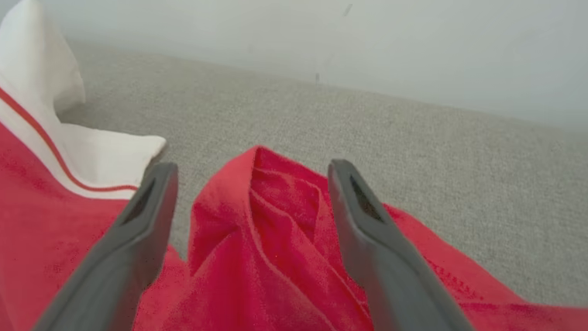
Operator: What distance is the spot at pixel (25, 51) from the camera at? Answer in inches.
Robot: 7.7 in
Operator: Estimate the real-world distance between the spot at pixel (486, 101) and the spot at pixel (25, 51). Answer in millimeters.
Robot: 427 mm
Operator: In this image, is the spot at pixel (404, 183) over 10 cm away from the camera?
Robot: yep
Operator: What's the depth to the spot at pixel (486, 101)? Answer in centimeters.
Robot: 42.8 cm
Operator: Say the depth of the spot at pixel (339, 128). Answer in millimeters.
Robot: 255 mm
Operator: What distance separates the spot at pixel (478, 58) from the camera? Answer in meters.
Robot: 0.403 m
